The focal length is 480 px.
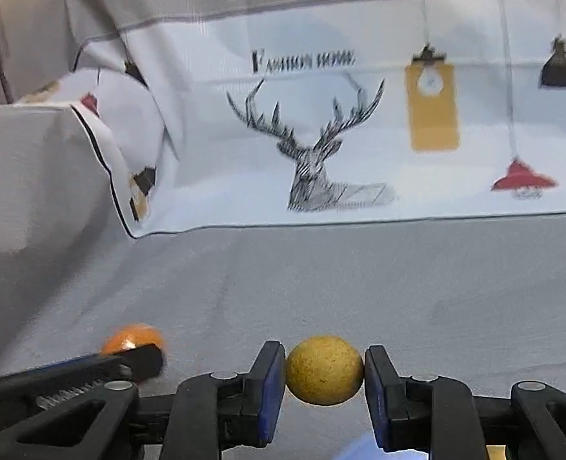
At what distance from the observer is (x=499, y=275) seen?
1.302ft

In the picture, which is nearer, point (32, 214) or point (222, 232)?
point (32, 214)

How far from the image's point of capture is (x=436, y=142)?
0.570 m

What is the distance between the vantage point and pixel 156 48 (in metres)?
0.582

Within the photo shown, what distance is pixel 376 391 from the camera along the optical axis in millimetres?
108

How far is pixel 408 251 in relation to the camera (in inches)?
17.74

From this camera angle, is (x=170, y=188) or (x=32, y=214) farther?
(x=170, y=188)

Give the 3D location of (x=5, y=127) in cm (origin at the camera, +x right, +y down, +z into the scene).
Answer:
(-28.9, -10.6, 43.4)

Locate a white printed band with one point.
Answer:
[460,119]

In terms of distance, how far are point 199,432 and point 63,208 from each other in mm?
406

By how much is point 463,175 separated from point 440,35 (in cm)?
17.4

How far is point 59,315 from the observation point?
0.422 metres

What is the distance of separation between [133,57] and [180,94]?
89 mm

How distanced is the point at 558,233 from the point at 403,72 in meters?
0.271

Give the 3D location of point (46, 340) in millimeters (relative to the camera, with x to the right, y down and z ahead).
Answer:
(-217, 98, 396)

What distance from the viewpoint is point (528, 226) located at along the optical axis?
0.449 meters

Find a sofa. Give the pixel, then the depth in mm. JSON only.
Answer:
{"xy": [525, 300], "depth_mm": 364}

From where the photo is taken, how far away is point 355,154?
1.939 feet

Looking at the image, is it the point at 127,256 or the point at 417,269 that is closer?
the point at 417,269

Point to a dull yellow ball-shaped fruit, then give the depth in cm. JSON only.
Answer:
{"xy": [324, 370], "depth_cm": 13.0}
